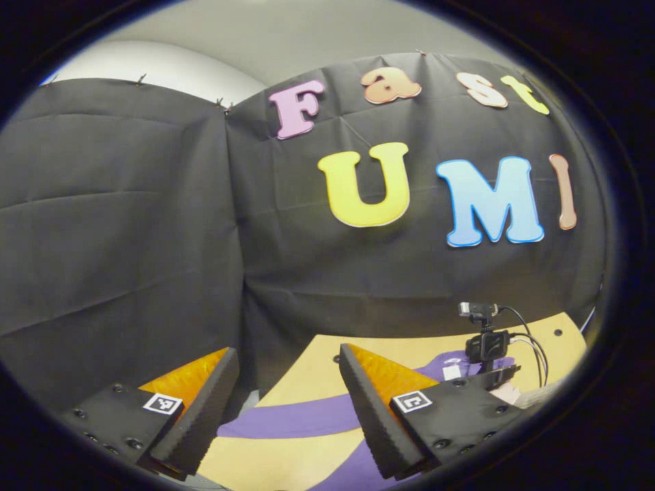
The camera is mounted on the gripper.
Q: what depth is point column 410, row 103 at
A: 72.1 cm
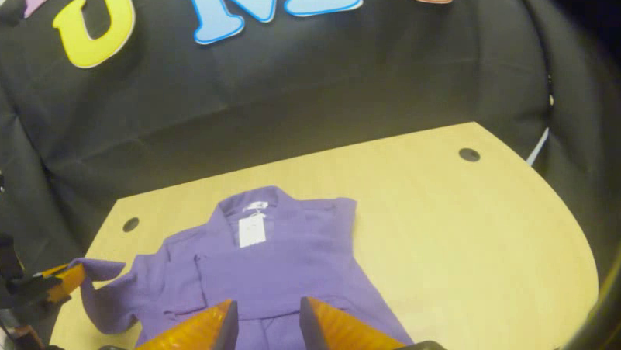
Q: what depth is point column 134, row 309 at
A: 28.4 cm
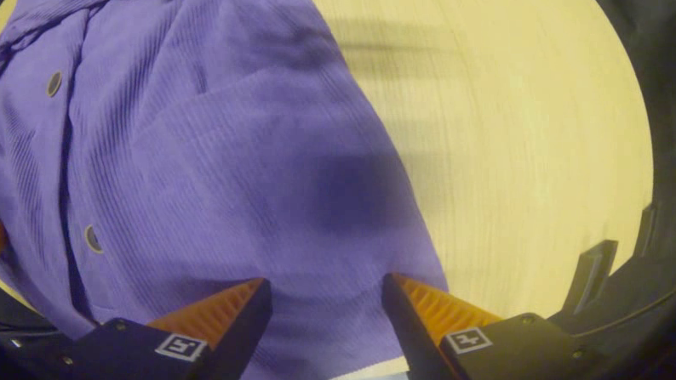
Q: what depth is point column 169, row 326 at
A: 8.0 cm
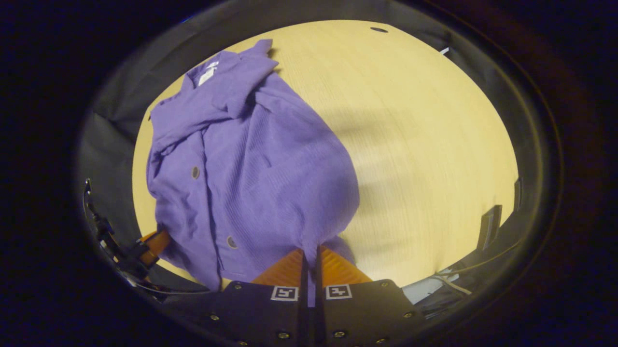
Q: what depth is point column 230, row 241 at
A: 16.1 cm
